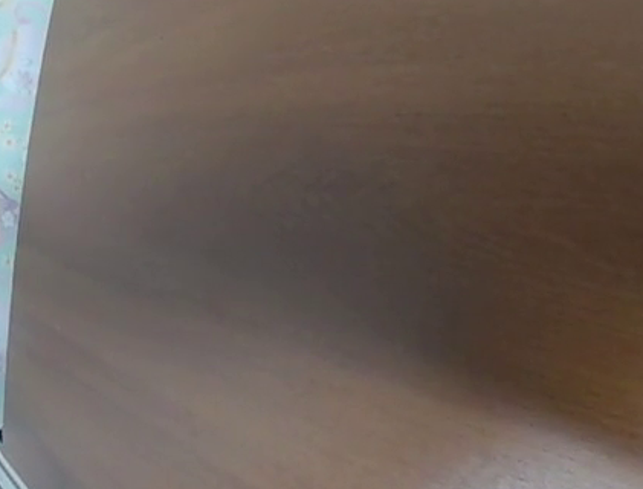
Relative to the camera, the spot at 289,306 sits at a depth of 30cm.
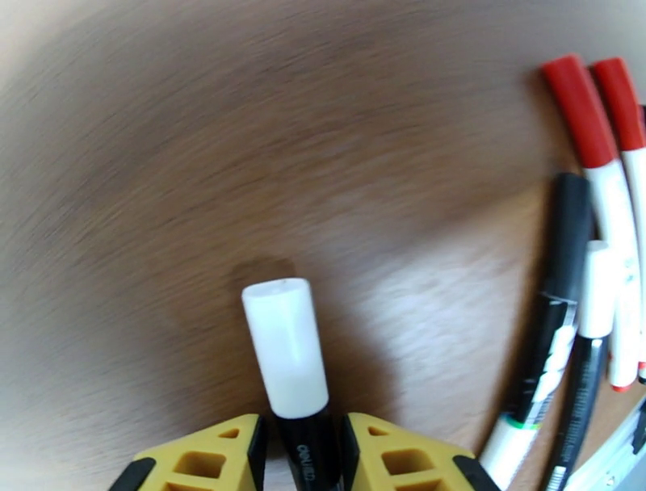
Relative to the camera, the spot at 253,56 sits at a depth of 7cm.
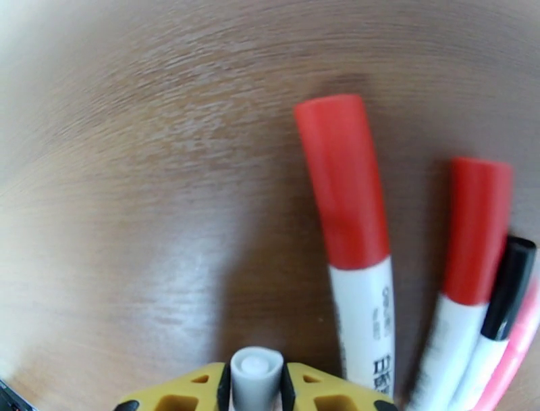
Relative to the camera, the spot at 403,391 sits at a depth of 8cm.
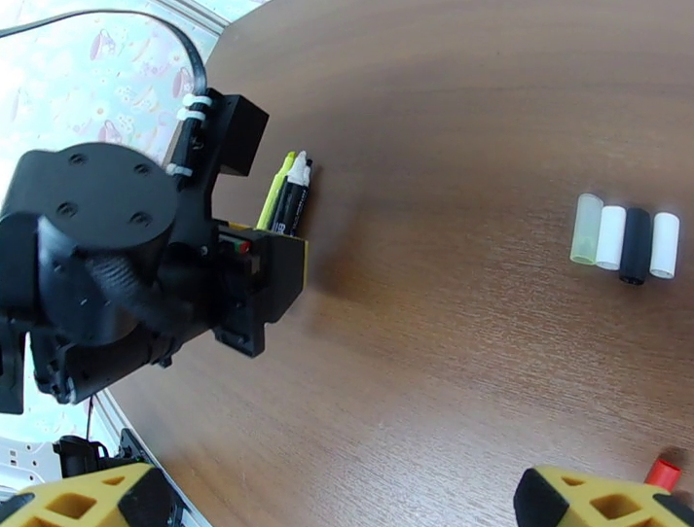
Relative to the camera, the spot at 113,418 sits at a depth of 55cm.
